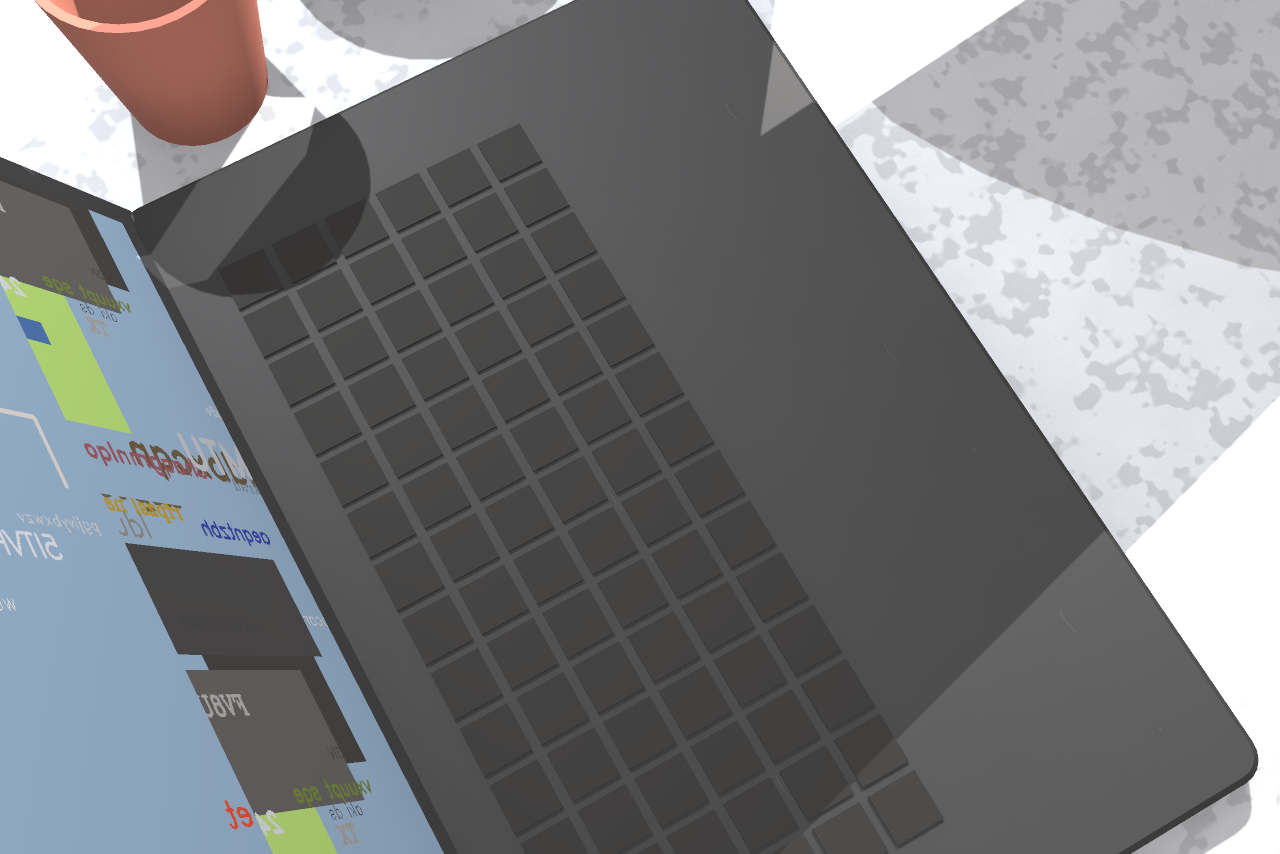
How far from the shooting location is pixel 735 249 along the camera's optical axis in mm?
555

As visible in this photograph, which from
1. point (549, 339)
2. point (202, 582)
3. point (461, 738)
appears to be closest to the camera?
point (202, 582)

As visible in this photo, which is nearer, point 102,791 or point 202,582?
point 102,791

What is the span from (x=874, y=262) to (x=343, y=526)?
0.626 feet

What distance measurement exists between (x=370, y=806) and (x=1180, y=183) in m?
0.339

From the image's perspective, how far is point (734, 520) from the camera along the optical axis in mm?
523

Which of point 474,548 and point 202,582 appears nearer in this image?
point 202,582

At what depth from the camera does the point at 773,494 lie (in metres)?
0.527

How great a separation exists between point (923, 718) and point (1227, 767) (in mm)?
90

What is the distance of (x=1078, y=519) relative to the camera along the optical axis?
0.524 meters

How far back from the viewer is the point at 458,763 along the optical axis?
0.499 meters

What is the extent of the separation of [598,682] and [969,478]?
13.2cm

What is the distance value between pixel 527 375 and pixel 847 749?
153 millimetres

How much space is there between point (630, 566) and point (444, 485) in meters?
0.063

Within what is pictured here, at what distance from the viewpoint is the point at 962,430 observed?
21.03 inches

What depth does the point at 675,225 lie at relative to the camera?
558 mm

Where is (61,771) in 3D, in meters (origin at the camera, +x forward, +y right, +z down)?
(0.356, -0.121, 0.072)

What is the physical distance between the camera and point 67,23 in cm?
49.8

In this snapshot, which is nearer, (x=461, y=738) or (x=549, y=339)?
(x=461, y=738)

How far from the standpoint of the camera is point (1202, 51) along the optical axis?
0.595m

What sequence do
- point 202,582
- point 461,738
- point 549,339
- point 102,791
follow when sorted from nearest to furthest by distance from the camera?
1. point 102,791
2. point 202,582
3. point 461,738
4. point 549,339

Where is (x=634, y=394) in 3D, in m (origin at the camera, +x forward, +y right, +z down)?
(0.537, -0.002, -0.010)

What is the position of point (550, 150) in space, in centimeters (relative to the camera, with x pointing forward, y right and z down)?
(56.7, -3.0, -9.3)
